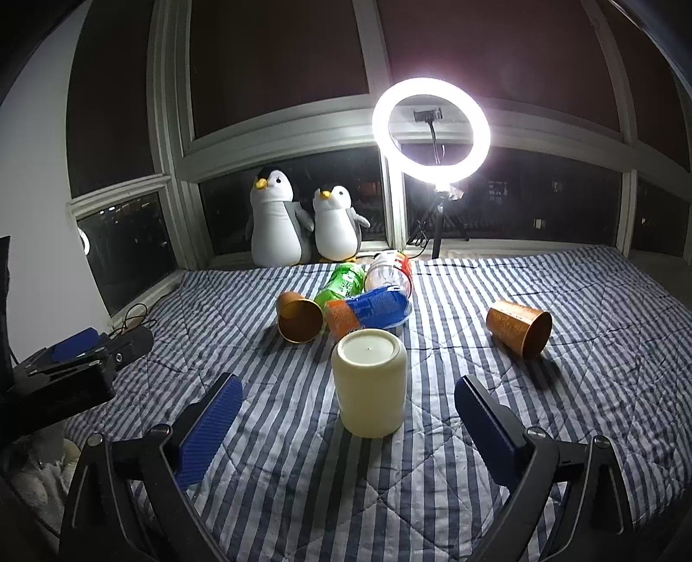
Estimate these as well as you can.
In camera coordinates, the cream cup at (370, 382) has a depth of 22.2 centimeters.
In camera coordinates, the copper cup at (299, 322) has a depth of 42.9 centimeters.
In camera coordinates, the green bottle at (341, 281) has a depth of 46.5 centimeters.
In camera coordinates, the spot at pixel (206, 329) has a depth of 48.6 centimeters.
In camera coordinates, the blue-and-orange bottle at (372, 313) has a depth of 38.6 centimeters.
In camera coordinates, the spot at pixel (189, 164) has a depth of 70.3 centimeters.
